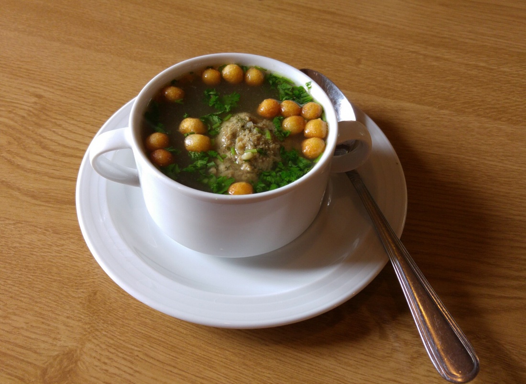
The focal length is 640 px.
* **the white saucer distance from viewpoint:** 0.317 m
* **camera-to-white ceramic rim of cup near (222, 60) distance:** 0.352 m
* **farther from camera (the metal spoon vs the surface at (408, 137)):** The surface at (408, 137)
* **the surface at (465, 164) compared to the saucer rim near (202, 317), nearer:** The saucer rim near (202, 317)
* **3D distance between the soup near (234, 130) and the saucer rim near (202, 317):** 0.097 m
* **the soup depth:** 0.329 m
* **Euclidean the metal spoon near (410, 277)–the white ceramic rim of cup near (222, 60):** 0.153 m
